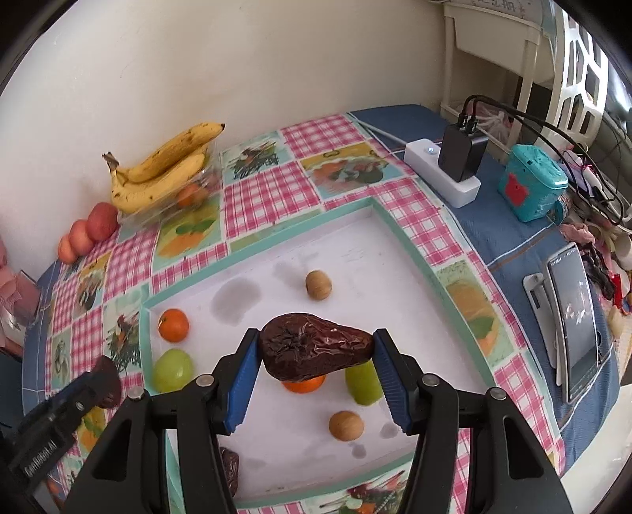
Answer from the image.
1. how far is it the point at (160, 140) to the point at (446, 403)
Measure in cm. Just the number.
52.8
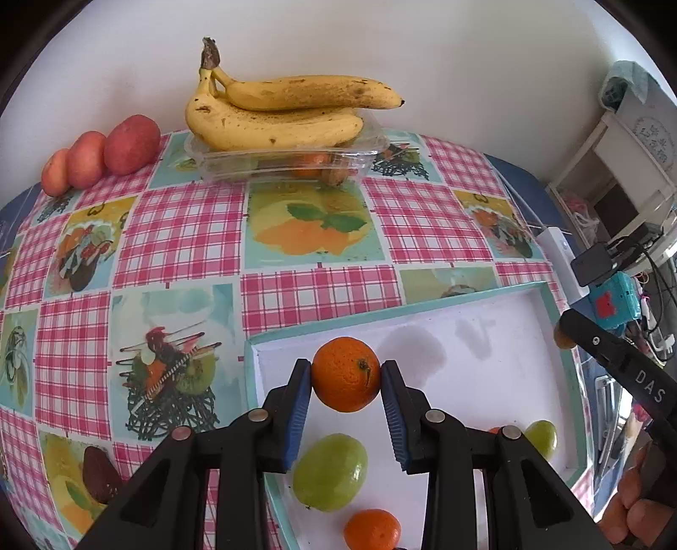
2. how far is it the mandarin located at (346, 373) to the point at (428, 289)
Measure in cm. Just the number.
13.5
